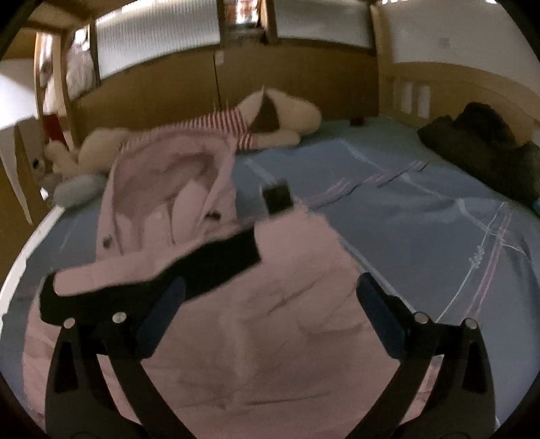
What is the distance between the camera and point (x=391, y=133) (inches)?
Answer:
approx. 32.6 in
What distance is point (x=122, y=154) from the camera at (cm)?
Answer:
approx. 30.9 cm
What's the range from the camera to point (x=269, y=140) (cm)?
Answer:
approx. 67.8 cm
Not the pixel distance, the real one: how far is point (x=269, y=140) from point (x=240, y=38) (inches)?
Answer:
approx. 34.9 in
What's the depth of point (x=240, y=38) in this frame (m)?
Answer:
approx. 0.919 m
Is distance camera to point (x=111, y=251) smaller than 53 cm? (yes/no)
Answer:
yes
